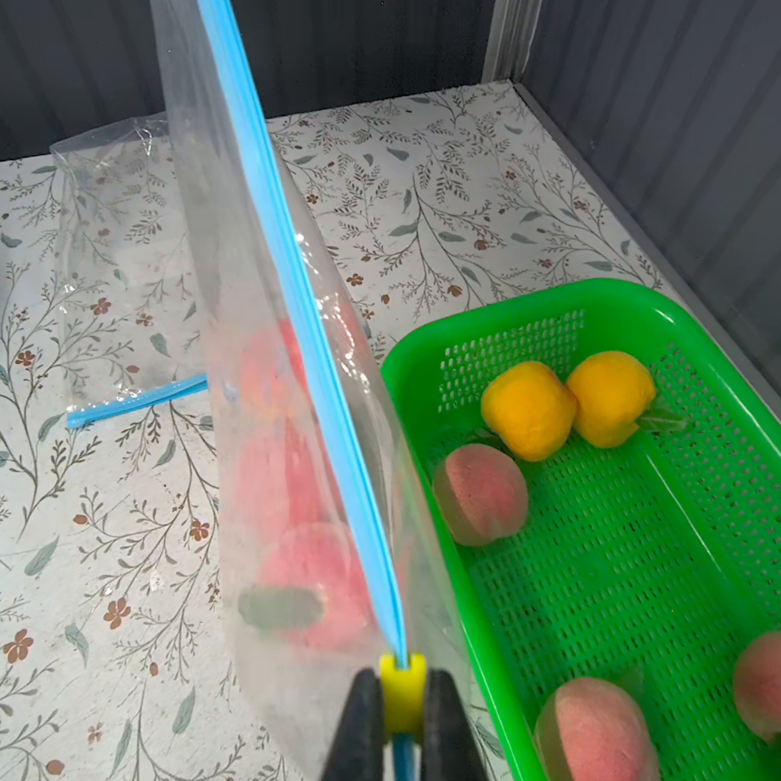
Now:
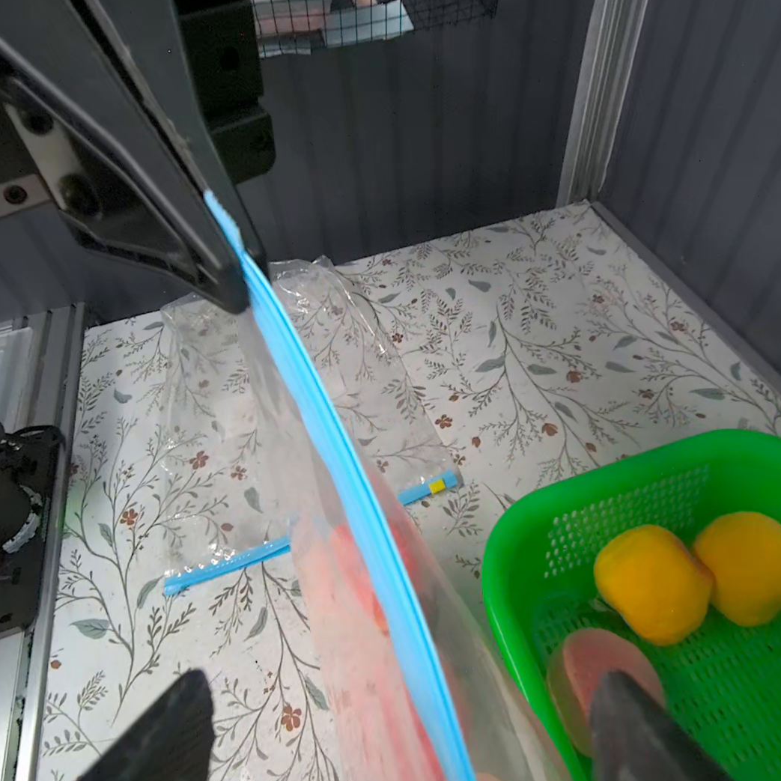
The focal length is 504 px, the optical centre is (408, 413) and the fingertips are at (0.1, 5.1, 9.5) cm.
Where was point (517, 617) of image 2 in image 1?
[409, 434]
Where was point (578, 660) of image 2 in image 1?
[458, 463]
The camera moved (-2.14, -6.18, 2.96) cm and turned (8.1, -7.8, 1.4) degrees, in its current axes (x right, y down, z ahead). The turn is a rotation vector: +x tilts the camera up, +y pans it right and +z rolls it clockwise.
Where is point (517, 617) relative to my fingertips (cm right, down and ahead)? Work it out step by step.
In image 1: (409, 434)
Lens distortion: small, but non-square pixels can throw off triangulation
Estimated depth ≈ 31.3 cm
Right of the camera ≈ 6.8 cm
Down from the camera ≈ 11.9 cm
From the fingertips = (right, down, depth) − fingertips = (6.8, 11.9, 31.3) − (0.1, 5.1, 9.5) = (6.7, 6.8, 21.8) cm
Between the fingers? no
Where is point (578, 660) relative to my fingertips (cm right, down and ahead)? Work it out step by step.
In image 1: (458, 463)
Lens distortion: small, but non-square pixels can throw off triangulation
Estimated depth ≈ 32.0 cm
Right of the camera ≈ 10.9 cm
Down from the camera ≈ 14.7 cm
From the fingertips = (right, down, depth) − fingertips = (10.9, 14.7, 32.0) − (0.1, 5.1, 9.5) = (10.8, 9.6, 22.5) cm
Between the fingers? no
